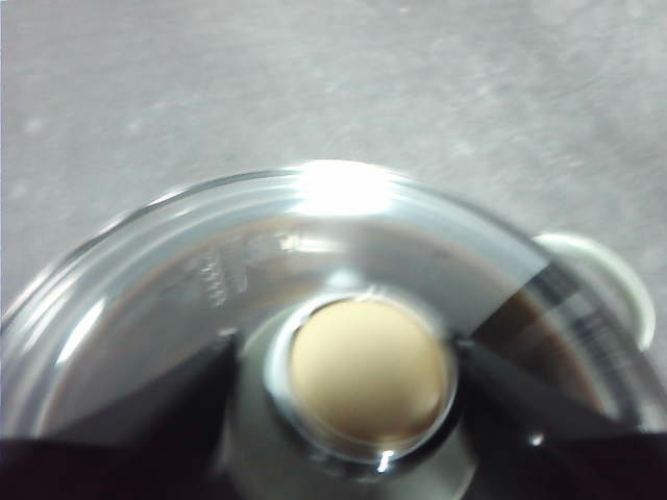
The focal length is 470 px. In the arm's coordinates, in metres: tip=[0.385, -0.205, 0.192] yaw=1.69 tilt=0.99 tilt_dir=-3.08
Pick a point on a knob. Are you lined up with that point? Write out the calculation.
Knob: at (364, 369)
Spot straight below the gripper: (341, 346)
Error right in the image ≈ 0.004 m
Error up in the image ≈ -0.013 m
Image right, in the arm's axes = (cos(yaw), sin(yaw)) = (cos(1.69), sin(1.69)) = (-0.119, 0.993)
Image up, in the arm's axes = (-sin(yaw), cos(yaw)) = (-0.993, -0.119)
Move = error right × image right + error up × image up = 0.004 × (-0.119, 0.993) + (-0.013) × (-0.993, -0.119) = (0.012, 0.006) m
Goal = tip + move = (0.385, -0.205) + (0.012, 0.006) = (0.397, -0.199) m
Length of the move = √(0.012² + 0.006²) = 0.013 m
Lined up (within 0.02 m)? 0.013 < 0.02, so yes
